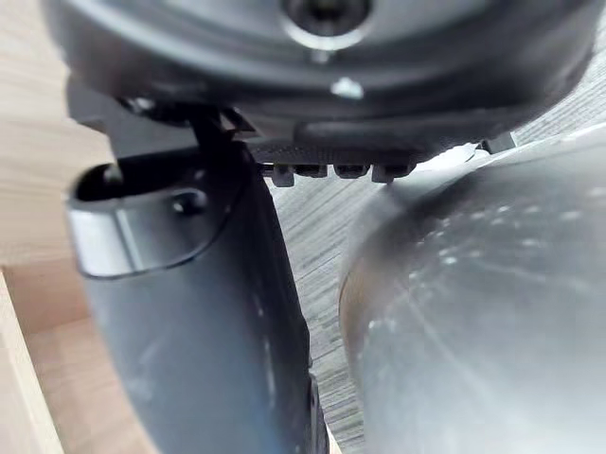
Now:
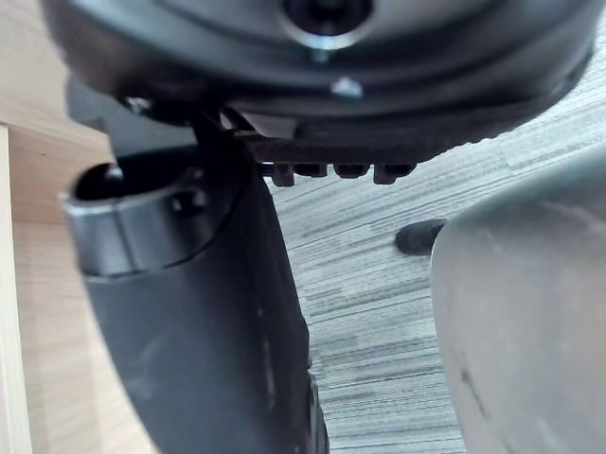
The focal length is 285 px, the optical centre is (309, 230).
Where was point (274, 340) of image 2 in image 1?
on the gripper
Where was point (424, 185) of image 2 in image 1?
hidden
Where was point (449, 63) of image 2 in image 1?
on the gripper
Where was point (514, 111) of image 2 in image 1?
on the gripper
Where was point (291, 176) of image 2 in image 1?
on the gripper
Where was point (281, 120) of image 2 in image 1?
on the gripper
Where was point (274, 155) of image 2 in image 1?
on the gripper
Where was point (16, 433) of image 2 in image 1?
out of view
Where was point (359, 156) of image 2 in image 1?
on the gripper
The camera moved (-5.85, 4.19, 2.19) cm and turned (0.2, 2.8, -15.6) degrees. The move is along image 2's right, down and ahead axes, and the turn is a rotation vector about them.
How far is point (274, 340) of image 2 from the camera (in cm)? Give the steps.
Match in image 1: it moves with the camera, so can't triangulate
Depth: about 6.4 cm
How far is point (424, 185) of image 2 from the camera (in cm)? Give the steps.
Match in image 1: hidden, so can't triangulate
Depth: about 54.2 cm
